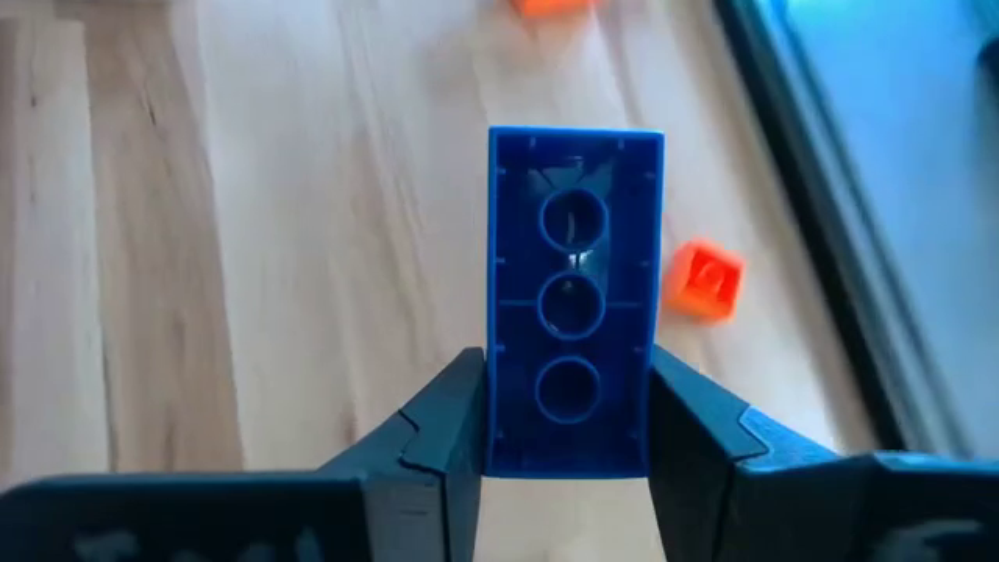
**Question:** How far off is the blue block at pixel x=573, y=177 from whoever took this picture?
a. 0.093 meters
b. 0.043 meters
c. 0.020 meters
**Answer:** a

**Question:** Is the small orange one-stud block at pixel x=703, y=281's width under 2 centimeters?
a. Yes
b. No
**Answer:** b

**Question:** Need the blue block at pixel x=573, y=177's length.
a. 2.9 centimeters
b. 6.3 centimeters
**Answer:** b

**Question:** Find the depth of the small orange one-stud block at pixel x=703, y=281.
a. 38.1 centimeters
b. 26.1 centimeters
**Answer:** b

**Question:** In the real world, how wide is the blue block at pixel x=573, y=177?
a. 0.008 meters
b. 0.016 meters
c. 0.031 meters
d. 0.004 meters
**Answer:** c

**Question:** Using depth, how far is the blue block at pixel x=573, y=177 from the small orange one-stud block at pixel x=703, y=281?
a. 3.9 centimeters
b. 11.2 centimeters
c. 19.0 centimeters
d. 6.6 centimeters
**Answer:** c

